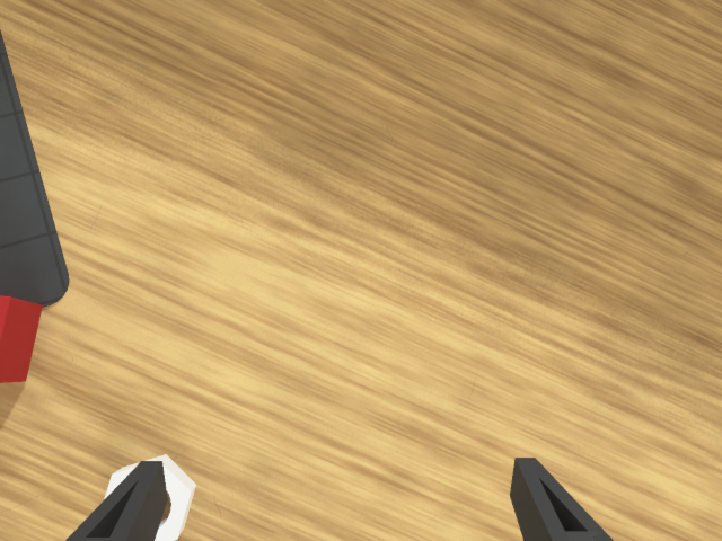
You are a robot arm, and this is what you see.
the nut at (177,491) depth from viewpoint (m) = 0.243
the surface at (156,442) depth from viewpoint (m) = 0.261
the surface at (445,413) depth from viewpoint (m) = 0.280
the surface at (370,259) depth from viewpoint (m) = 0.287
the surface at (484,462) depth from viewpoint (m) = 0.279
the surface at (229,363) depth from viewpoint (m) = 0.270
the nut at (177,491) / the surface at (535,271) distance (m) = 0.191
